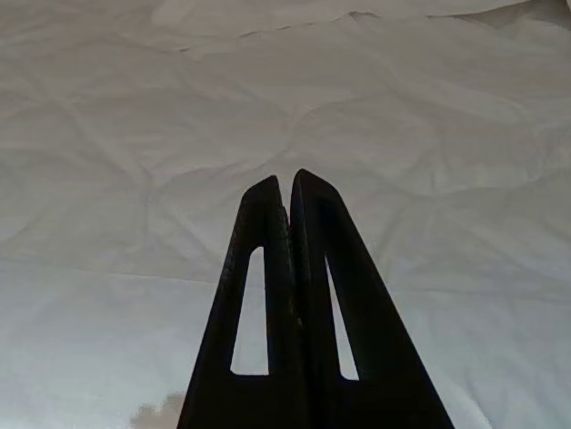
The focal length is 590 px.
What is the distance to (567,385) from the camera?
494mm

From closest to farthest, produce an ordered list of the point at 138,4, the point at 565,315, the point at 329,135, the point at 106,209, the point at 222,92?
the point at 565,315
the point at 106,209
the point at 329,135
the point at 222,92
the point at 138,4

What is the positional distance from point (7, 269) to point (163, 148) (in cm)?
22.6

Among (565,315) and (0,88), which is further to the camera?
(0,88)

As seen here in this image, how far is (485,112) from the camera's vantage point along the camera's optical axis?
0.752 m

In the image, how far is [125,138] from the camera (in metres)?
0.696

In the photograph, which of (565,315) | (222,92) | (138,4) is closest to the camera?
(565,315)

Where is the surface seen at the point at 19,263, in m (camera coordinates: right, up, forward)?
(-0.257, -0.047, 0.550)

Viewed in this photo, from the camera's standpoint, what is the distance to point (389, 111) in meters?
0.749

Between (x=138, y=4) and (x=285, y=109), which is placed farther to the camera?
(x=138, y=4)

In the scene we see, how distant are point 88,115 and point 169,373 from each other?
1.260ft

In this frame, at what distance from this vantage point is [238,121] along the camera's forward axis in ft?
2.396

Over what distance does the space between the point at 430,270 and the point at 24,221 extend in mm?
406

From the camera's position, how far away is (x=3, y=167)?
0.647 metres

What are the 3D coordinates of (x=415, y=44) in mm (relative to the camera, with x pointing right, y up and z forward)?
(182, 242, 866)

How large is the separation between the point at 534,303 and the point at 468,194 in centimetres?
14.6

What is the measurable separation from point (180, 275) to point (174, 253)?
3.0 centimetres

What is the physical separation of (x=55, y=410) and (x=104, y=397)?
41 millimetres

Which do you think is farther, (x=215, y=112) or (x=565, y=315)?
(x=215, y=112)

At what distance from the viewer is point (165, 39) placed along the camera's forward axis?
867 millimetres

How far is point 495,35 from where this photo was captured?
883mm

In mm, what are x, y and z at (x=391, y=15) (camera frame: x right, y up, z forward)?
(157, 301, 915)

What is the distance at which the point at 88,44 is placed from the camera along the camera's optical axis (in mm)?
849
